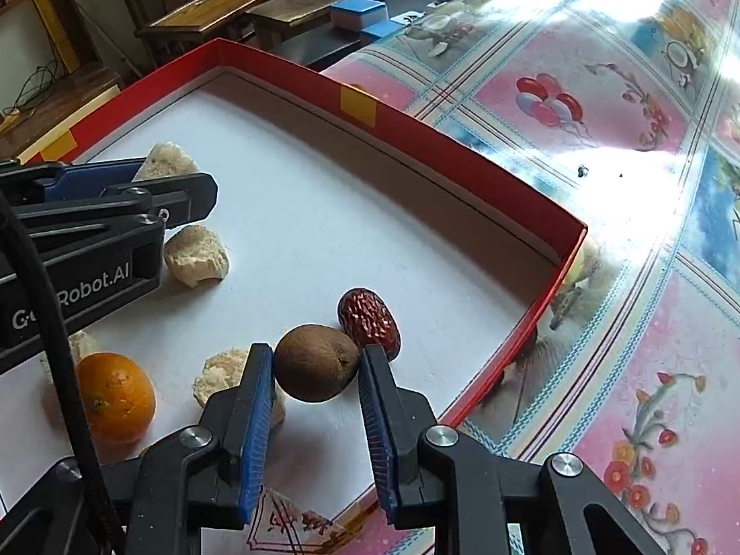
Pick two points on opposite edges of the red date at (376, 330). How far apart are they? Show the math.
Physical size ≈ 2.8 cm
Edge pixels: (343, 295), (399, 353)
Size in the image = √((399 - 343)² + (353 - 295)²) = 81 px
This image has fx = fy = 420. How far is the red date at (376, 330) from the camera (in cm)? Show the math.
Depth = focal length × physical size / size in the image = 420 × 2.8 / 81 = 14.5 cm
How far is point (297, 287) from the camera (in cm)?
16.8
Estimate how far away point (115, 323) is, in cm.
16.7
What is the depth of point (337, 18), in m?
0.311
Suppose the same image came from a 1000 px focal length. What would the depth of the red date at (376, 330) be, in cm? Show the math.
Depth = focal length × physical size / size in the image = 1000 × 2.8 / 81 = 34.6 cm
